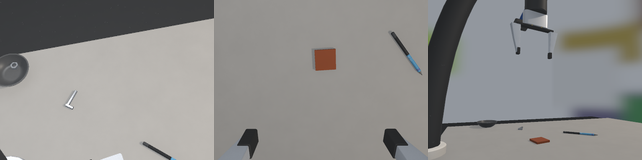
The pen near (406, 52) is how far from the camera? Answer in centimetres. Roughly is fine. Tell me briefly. Looks like 40 centimeters.
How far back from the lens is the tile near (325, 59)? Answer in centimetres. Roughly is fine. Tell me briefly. Maybe 39 centimeters.
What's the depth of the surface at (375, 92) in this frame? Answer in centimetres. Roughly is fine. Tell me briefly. Around 43 centimeters.
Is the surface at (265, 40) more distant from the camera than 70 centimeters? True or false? False.
